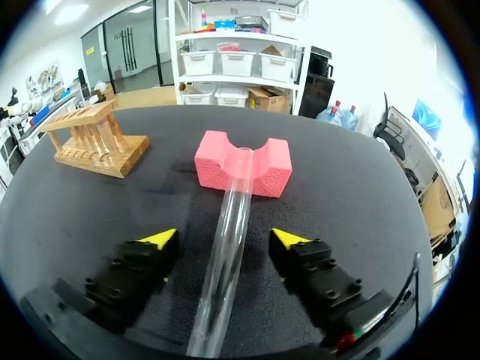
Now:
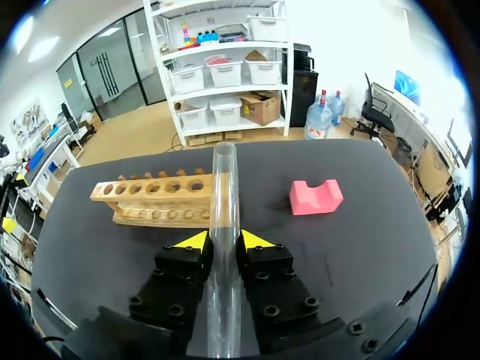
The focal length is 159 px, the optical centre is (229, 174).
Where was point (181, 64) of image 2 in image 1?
[197, 48]
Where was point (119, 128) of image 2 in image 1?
[129, 103]
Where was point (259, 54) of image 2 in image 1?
[275, 50]
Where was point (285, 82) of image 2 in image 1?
[297, 82]
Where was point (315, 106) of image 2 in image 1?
[325, 114]
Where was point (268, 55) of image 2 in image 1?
[286, 53]
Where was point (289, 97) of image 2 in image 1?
[298, 99]
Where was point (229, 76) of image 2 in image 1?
[239, 65]
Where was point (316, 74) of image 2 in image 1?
[333, 82]
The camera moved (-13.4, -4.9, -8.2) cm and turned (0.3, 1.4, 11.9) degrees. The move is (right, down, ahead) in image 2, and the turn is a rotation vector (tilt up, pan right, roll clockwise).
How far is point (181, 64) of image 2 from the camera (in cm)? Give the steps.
In image 1: (197, 48)
Lens distortion: too large to triangulate
Estimated depth: about 141.7 cm
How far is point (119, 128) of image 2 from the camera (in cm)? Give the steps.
In image 1: (129, 103)
Lens distortion: too large to triangulate
Estimated depth: about 242.4 cm
